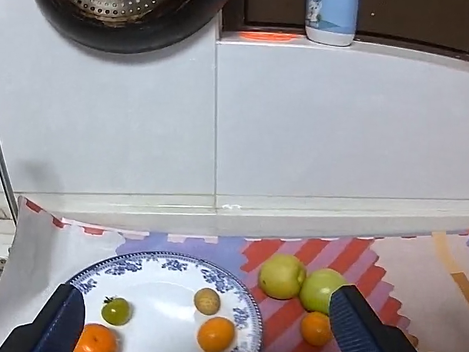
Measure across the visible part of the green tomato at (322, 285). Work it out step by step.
Real size ≈ 4.7 cm
Opposite edges: (308, 310), (333, 269)
Apparent size = sqrt((333 - 308)^2 + (310 - 269)^2) = 48 px
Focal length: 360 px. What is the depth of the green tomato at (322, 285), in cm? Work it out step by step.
Depth = focal length * real size / apparent size = 360 * 4.7 / 48 = 35.2 cm
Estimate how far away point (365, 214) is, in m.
0.442
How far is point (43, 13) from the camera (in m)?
0.328
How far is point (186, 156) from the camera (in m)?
0.424
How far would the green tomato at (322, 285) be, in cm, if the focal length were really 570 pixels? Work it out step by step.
Depth = focal length * real size / apparent size = 570 * 4.7 / 48 = 55.8 cm
